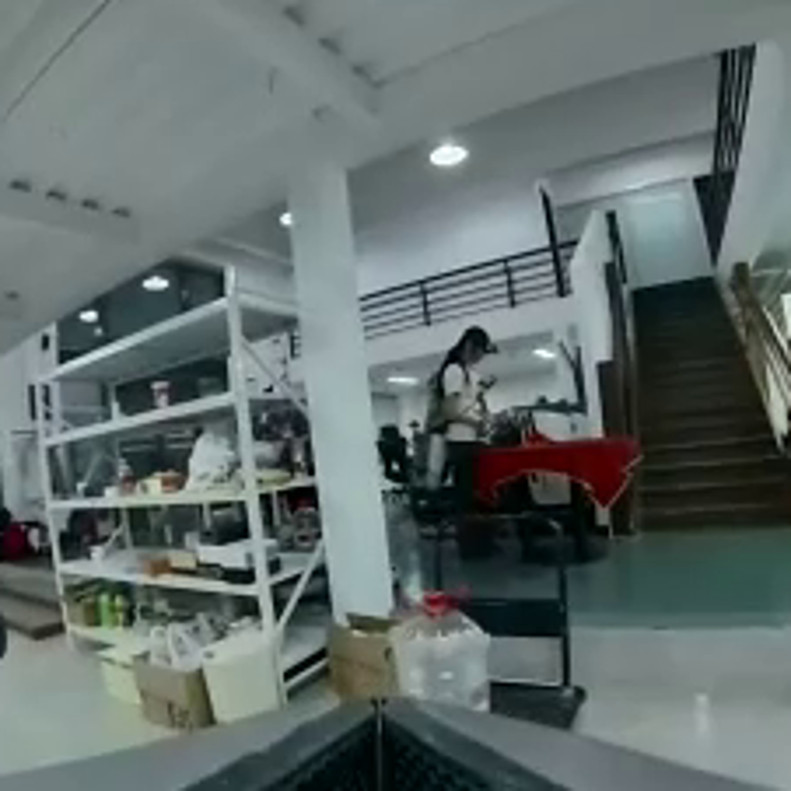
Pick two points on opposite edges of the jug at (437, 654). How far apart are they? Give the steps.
Real size ≈ 27.5 cm
Endpoints: (392, 652), (486, 657)
Size in pixels = sqrt((486 - 392)^2 + (657 - 652)^2) = 94 px
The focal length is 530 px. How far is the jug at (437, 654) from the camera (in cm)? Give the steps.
Distance from the camera = focal length * real size / size in pixels = 530 * 27.5 / 94 = 155.1 cm
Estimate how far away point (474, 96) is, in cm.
212.2
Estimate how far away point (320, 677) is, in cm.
253.3
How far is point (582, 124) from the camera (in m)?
6.42
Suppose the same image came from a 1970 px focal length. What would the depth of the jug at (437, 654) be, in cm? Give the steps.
Distance from the camera = focal length * real size / size in pixels = 1970 * 27.5 / 94 = 576.3 cm
